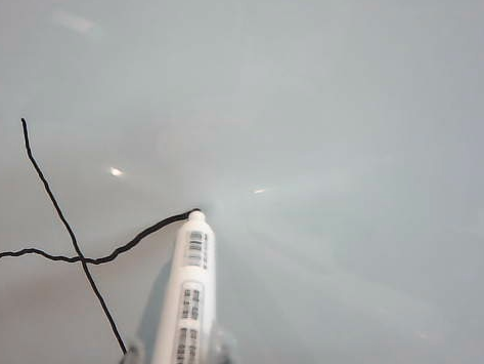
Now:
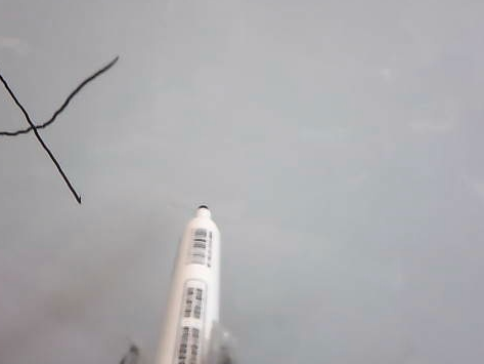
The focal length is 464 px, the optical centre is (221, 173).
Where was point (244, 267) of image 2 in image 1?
out of view
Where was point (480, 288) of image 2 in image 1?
out of view
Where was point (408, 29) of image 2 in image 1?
out of view
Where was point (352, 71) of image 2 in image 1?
out of view
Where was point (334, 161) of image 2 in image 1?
out of view
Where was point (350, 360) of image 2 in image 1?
out of view
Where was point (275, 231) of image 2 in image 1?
out of view
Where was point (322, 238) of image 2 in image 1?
out of view
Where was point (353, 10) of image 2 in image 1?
out of view
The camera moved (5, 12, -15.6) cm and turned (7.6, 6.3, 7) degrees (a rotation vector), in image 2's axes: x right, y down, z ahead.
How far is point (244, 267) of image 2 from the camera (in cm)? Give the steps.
Match in image 1: out of view, so can't triangulate
Depth by eye ≈ 33.7 cm
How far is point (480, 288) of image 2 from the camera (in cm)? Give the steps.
Match in image 1: out of view, so can't triangulate
Depth by eye ≈ 29.6 cm
